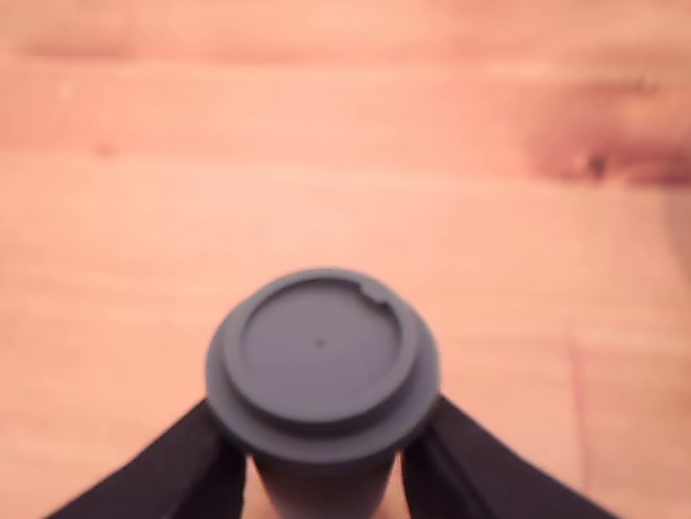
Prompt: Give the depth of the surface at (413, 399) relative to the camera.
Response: Approximately 3.6 inches

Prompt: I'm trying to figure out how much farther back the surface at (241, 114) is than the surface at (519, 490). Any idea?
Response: Approximately 4.9 inches

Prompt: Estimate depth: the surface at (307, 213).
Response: Approximately 7.4 inches

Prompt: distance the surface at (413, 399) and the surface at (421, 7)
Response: Approximately 7.4 inches

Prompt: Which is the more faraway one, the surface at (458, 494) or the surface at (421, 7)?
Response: The surface at (421, 7)

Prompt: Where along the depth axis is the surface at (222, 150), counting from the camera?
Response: Approximately 8.1 inches

